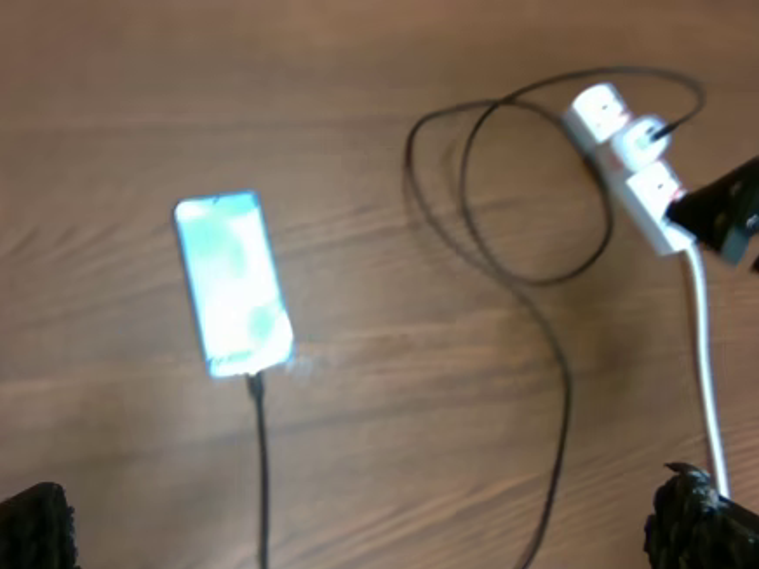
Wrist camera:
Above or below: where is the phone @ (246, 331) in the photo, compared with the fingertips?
above
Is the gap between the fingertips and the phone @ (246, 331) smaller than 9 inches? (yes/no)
no
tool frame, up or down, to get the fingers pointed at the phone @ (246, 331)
down
